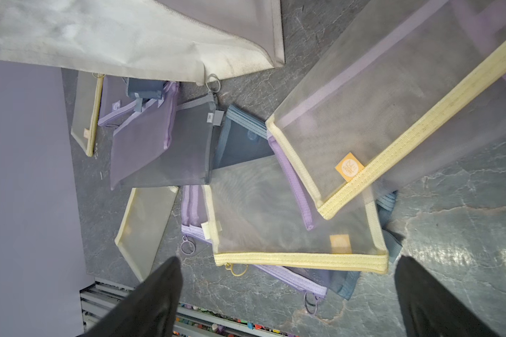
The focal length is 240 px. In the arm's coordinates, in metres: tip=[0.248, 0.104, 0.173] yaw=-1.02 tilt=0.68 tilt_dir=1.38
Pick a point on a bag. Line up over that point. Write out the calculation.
Bag: at (347, 117)
Spot straight below the gripper: (373, 189)
Error right in the picture ≈ -0.024 m
Error up in the picture ≈ 0.065 m
Picture right, in the arm's axes = (cos(yaw), sin(yaw)) = (cos(-1.02), sin(-1.02)) = (0.523, -0.852)
Picture up, in the arm's axes = (-sin(yaw), cos(yaw)) = (0.852, 0.523)
Move = error right × picture right + error up × picture up = -0.024 × (0.523, -0.852) + 0.065 × (0.852, 0.523) = (0.043, 0.054) m
Goal = tip + move = (0.248, 0.104) + (0.043, 0.054) = (0.291, 0.158) m
Distance to move = √(0.043² + 0.054²) = 0.069 m
Already lined up (within 0.02 m)? 0.069 ≥ 0.02, so no
